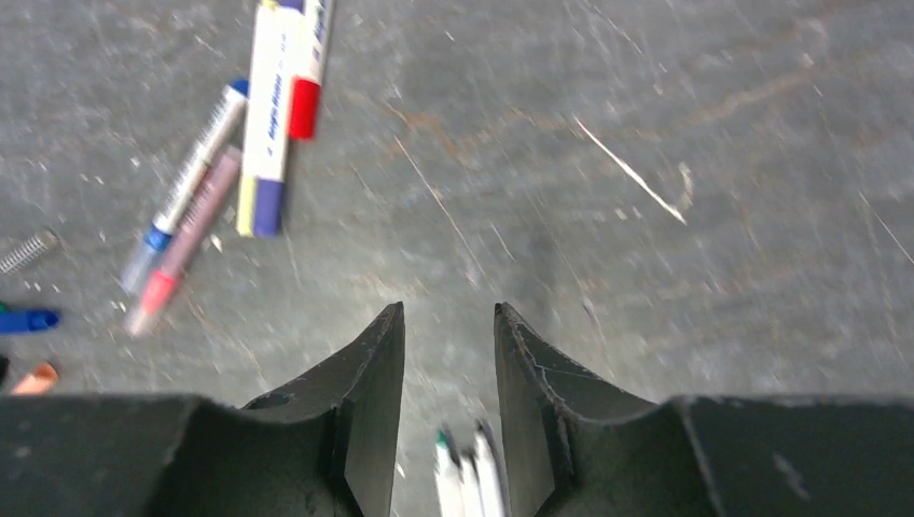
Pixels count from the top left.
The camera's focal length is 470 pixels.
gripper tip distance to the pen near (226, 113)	18 cm
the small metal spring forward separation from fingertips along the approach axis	10 cm
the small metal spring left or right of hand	left
